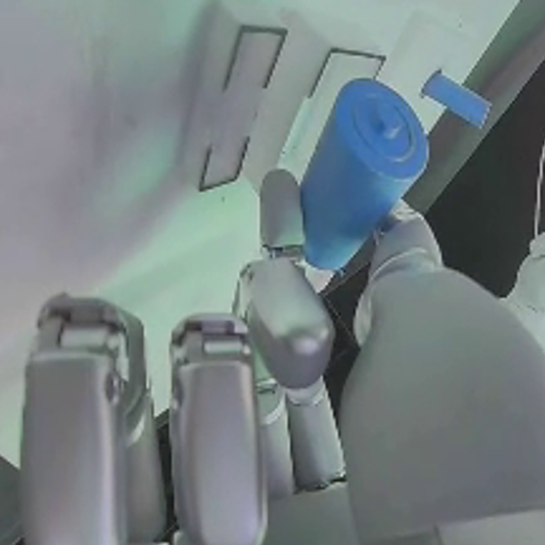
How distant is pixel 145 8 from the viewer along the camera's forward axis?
3.09 inches

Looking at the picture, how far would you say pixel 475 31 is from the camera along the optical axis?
0.649 feet

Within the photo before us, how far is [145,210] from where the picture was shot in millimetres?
134

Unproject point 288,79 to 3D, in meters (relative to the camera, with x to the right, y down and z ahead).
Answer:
(0.004, -0.054, 0.112)

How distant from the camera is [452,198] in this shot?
2.076 ft

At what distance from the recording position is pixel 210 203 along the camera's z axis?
0.160 m

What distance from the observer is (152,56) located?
90mm

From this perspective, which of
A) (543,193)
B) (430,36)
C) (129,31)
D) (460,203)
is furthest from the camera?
(460,203)

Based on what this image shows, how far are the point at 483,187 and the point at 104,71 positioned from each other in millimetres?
688

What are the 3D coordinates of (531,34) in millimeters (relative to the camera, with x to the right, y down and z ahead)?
(292, -237, 286)

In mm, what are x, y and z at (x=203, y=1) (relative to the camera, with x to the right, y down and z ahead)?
(-23, -62, 87)

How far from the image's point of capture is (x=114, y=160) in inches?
4.23

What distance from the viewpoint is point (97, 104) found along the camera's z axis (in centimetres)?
8.9

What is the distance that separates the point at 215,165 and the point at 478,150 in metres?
0.639

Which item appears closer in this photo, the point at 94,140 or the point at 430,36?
the point at 94,140

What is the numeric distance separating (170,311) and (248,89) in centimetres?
13.2

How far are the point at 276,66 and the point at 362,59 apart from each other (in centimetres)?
3.8

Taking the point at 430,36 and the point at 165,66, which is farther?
the point at 430,36

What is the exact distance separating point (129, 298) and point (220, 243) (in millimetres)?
55

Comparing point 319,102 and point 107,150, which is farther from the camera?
point 319,102

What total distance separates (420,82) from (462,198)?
1.676ft

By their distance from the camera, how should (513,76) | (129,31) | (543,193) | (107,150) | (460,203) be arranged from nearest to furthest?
(129,31), (107,150), (513,76), (543,193), (460,203)

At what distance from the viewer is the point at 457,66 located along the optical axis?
223 millimetres
